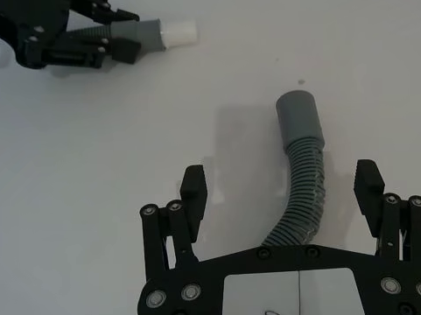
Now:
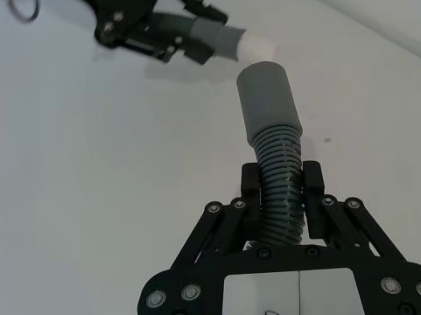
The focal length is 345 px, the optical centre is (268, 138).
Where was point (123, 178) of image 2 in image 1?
[59, 180]
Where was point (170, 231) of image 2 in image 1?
[133, 226]
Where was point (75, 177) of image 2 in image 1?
out of view
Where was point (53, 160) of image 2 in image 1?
out of view
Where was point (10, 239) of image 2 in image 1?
out of view
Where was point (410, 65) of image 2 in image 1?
out of view
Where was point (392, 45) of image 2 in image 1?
out of view
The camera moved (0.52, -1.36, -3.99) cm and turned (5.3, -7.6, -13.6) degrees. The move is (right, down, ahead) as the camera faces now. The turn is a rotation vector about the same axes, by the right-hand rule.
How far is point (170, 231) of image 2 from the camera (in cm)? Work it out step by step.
In image 1: (133, 226)
Lens distortion: small
Without the rotation = (133, 226) rotated by (-5.3, 7.6, 13.6) degrees = (161, 227)
Disparity in x = 161 − 170 = -9 px, too small to triangulate
Depth by eye ≈ 25.6 cm
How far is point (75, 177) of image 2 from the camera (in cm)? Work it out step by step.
In image 1: out of view, so can't triangulate
Depth by eye ≈ 28.1 cm
